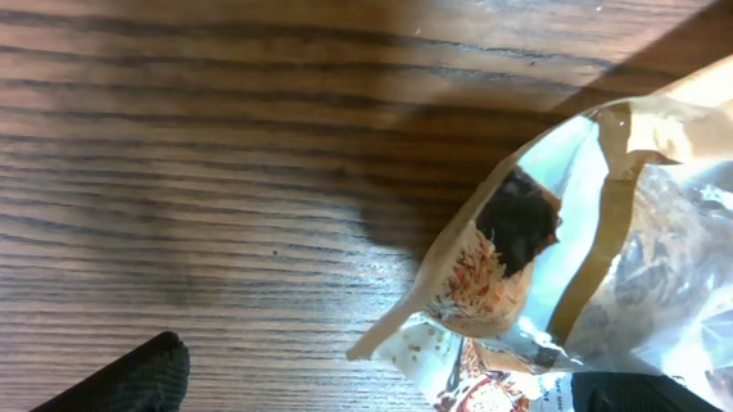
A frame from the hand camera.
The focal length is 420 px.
- point (96, 77) depth value: 8 centimetres
- point (4, 190) ↔ point (569, 397) distance: 13 centimetres
- Euclidean point (21, 257)–point (96, 77): 5 centimetres
